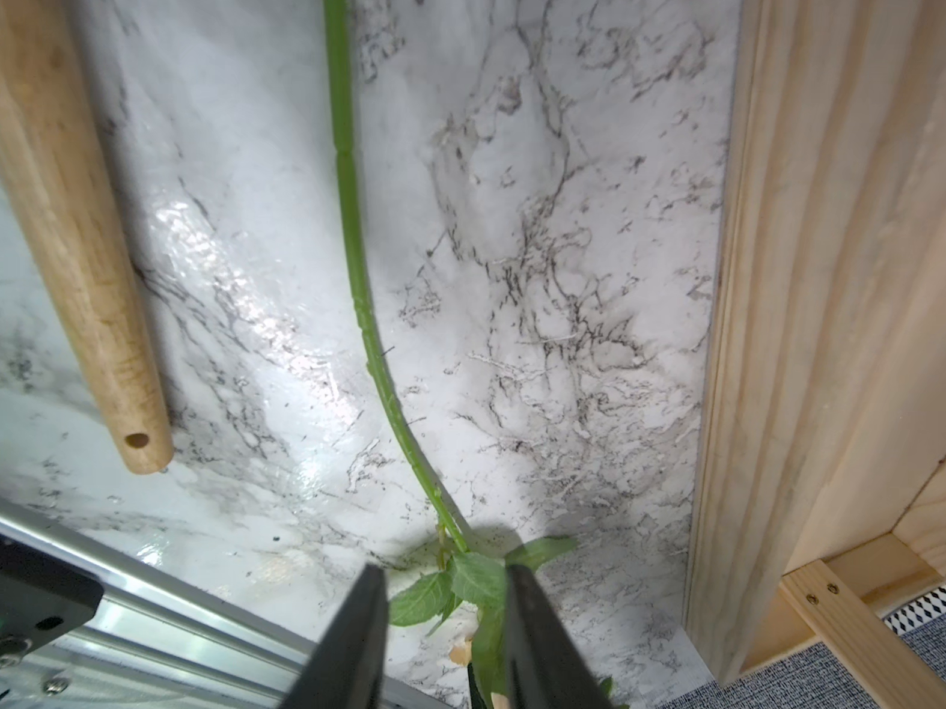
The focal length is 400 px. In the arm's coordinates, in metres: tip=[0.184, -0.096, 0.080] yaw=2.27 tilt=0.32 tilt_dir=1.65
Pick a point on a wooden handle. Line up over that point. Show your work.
Wooden handle: at (3, 26)
Spot straight below the gripper: (391, 389)
Error right in the picture ≈ -0.060 m
Error up in the picture ≈ 0.098 m
Picture right, in the arm's axes = (cos(yaw), sin(yaw)) = (cos(2.27), sin(2.27)) = (-0.644, 0.765)
Picture up, in the arm's axes = (-sin(yaw), cos(yaw)) = (-0.765, -0.644)
Move = error right * picture right + error up * picture up = -0.060 * (-0.644, 0.765) + 0.098 * (-0.765, -0.644) = (-0.036, -0.109) m
Target = tip + move = (0.184, -0.096) + (-0.036, -0.109) = (0.148, -0.205) m
Length of the move = sqrt((-0.036)^2 + (-0.109)^2) = 0.115 m
Lined up before the move (within 0.02 m)? 0.115 >= 0.02, so no
